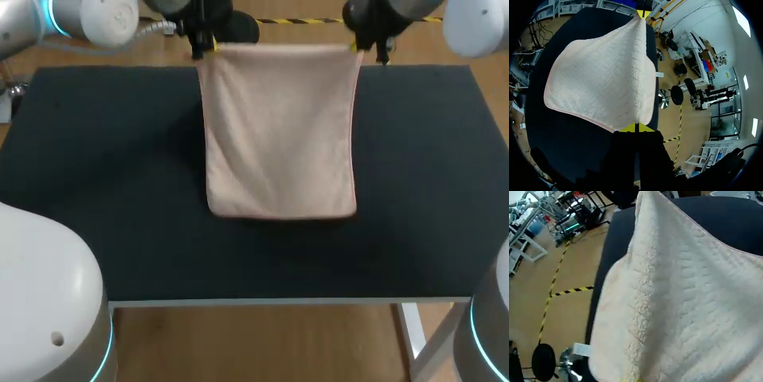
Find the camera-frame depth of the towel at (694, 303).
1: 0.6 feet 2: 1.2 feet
1: 0.6 feet

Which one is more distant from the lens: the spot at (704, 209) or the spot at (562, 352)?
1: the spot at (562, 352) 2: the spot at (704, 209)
1: the spot at (562, 352)

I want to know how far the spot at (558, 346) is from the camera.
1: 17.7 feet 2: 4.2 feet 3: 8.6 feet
2: 4.2 feet

